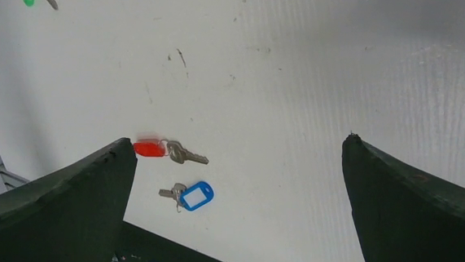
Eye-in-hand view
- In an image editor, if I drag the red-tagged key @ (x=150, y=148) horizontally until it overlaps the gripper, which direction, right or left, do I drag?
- right
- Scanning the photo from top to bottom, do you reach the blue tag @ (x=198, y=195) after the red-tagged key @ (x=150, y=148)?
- yes
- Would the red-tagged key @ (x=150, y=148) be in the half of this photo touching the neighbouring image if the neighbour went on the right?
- no
